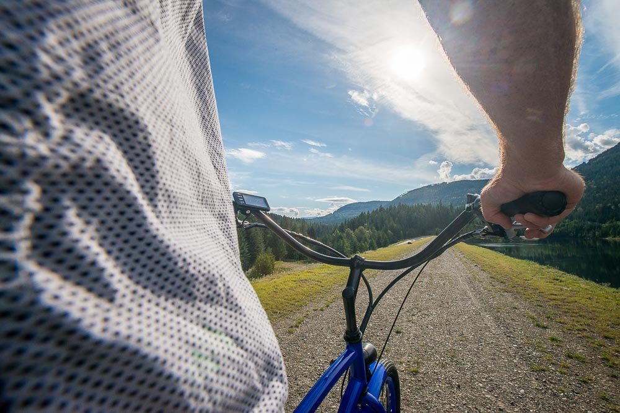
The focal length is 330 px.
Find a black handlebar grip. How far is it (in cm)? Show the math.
Pixel: (537, 204)
Endpoints: (501, 208), (565, 200)
Span in the image = √((565 − 501)² + (208 − 200)²) = 64 px
Real span ≈ 9.0 cm
Depth = focal length × real span ÷ span in the image = 330 × 9.0 ÷ 64 = 46.4 cm
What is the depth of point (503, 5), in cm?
39.0
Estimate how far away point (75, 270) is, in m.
0.307
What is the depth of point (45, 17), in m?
0.307
